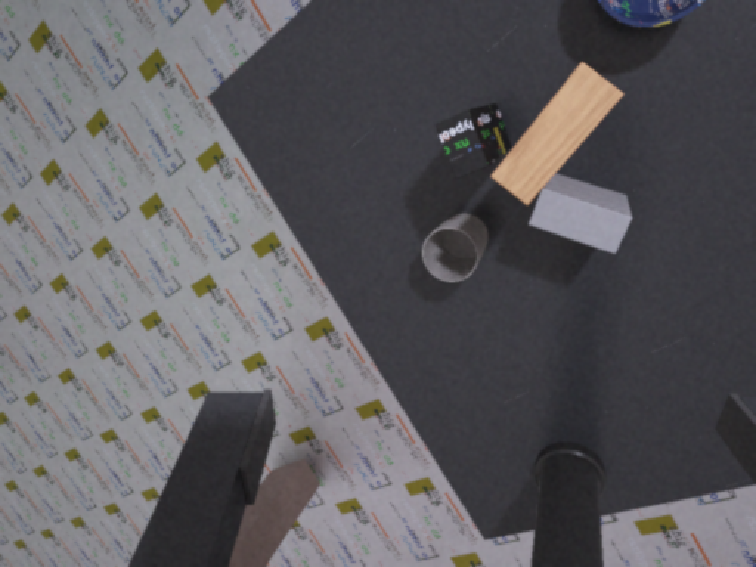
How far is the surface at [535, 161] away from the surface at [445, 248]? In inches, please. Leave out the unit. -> 11.1
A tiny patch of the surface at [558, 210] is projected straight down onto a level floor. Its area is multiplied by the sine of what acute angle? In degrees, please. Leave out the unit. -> 90
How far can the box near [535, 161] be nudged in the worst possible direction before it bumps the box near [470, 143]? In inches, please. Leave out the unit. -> 0.5
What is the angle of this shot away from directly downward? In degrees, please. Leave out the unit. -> 29
